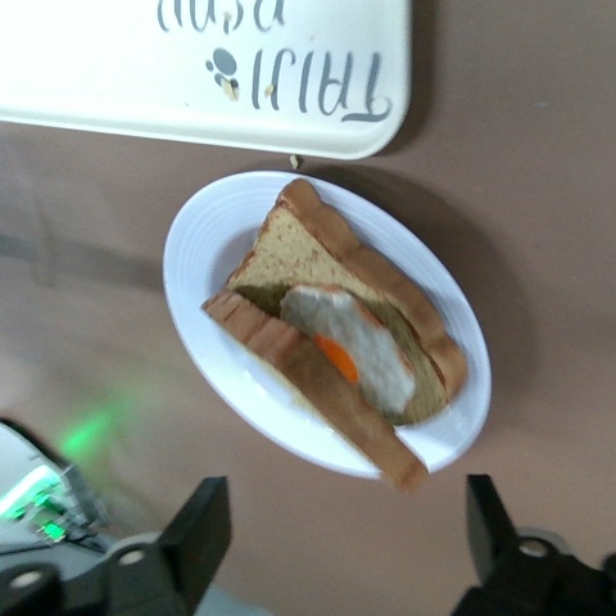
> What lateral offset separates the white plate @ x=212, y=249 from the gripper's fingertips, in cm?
I'd say 9.0cm left.
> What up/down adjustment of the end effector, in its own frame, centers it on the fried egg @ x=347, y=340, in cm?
You'd move 3.3cm up.
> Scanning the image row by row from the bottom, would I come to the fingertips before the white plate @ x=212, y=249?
Yes.
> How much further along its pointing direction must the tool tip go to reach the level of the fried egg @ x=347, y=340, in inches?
Approximately 3.8in.
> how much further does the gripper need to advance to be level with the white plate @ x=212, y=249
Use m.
0.147m more.
